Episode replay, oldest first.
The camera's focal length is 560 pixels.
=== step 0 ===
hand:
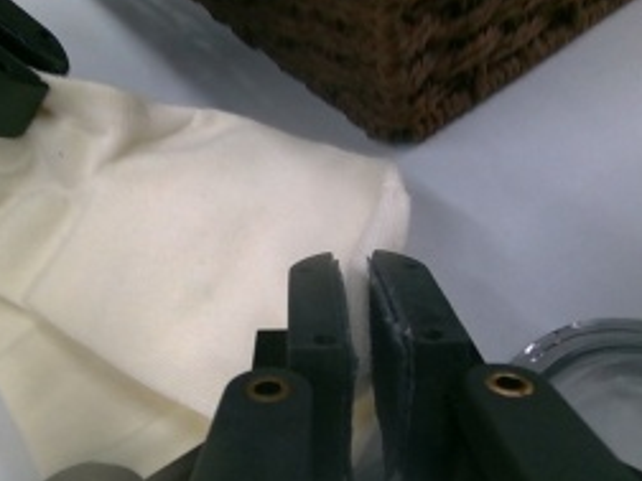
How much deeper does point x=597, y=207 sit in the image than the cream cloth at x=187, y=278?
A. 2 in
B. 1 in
B
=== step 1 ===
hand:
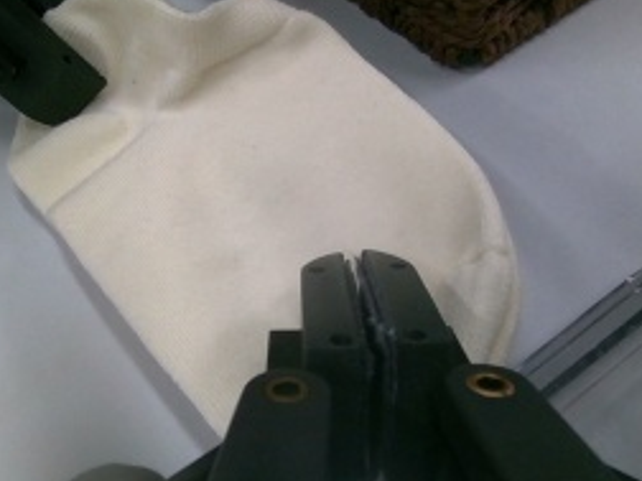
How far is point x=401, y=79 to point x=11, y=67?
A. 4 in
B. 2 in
A
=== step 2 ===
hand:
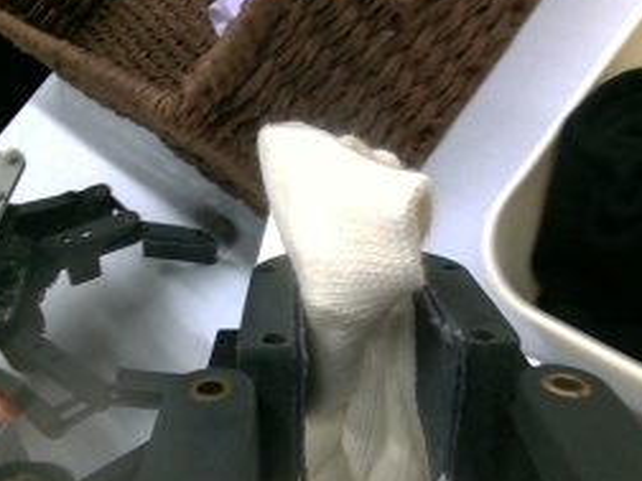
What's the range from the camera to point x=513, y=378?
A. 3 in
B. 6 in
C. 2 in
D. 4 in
A
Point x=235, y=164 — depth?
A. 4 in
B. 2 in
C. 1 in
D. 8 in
D
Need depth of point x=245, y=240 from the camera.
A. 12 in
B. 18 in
A
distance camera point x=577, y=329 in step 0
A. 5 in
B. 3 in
A
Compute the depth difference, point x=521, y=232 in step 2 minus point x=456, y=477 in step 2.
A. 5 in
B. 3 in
B
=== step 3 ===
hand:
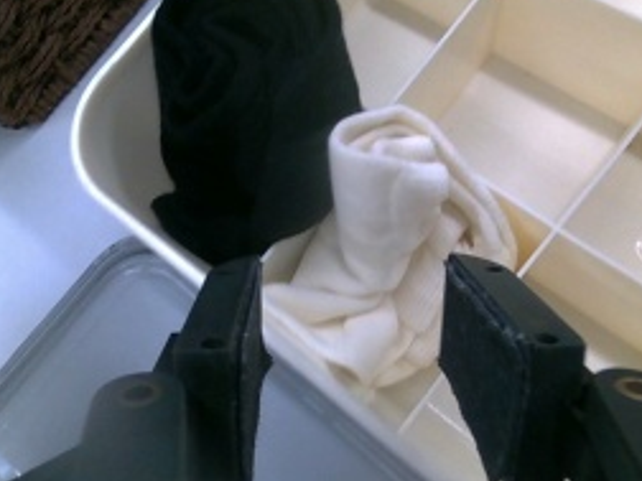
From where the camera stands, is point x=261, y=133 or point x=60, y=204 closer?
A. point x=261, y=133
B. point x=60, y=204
A
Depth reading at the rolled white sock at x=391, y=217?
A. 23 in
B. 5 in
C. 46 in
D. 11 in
B
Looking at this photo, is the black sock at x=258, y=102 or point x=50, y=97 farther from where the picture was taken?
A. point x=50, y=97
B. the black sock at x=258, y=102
A
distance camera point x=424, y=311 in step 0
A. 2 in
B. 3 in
B
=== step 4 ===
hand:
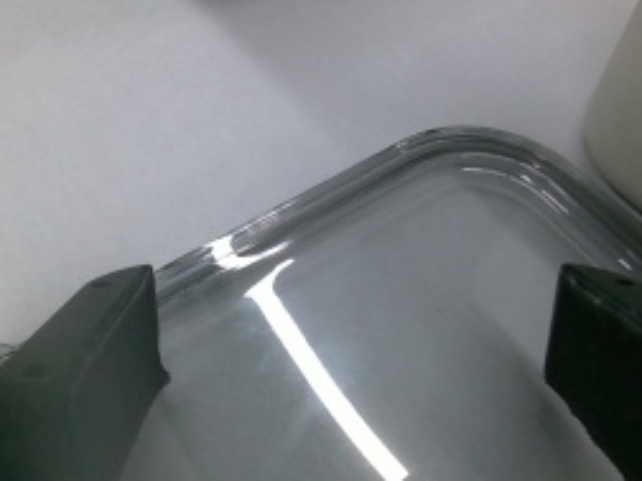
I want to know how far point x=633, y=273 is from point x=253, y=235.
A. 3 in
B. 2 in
A
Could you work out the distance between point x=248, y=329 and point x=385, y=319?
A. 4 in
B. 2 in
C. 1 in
C
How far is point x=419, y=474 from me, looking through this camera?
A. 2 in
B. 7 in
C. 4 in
C
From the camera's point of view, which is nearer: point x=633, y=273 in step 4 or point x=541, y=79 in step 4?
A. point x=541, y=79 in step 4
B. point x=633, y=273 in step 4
B
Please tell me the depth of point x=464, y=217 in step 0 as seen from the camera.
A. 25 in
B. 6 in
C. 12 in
B
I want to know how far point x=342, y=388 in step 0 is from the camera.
3 in.
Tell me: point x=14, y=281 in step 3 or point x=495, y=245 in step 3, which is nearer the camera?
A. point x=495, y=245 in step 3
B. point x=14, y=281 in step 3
A
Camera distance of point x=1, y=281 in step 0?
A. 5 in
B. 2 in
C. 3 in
A
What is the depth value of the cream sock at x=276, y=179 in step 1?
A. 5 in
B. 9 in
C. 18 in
A
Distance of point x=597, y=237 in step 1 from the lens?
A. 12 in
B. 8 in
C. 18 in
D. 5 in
D
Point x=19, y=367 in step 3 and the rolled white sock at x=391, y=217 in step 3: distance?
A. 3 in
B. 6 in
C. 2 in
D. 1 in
B
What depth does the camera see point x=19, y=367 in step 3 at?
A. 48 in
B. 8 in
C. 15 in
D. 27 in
B
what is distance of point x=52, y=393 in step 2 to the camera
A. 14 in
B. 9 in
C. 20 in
B
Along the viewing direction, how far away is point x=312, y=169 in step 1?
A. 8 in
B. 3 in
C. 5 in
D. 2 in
C
